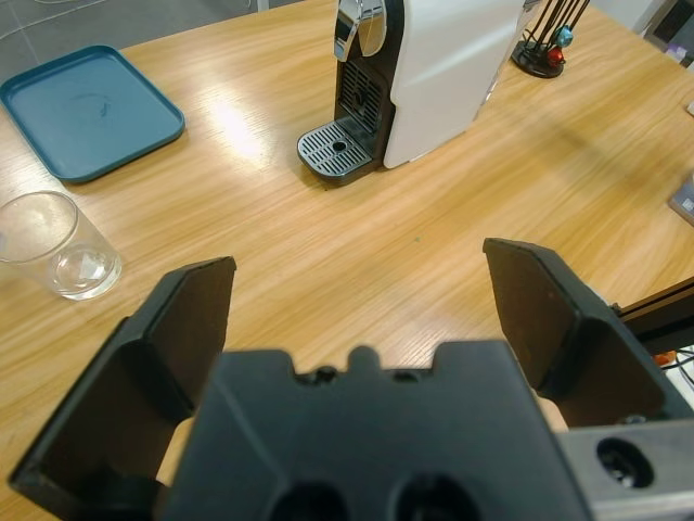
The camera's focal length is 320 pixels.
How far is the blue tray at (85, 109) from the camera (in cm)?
41.1
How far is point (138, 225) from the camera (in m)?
0.364
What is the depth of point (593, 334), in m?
0.073
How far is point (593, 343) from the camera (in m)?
0.074
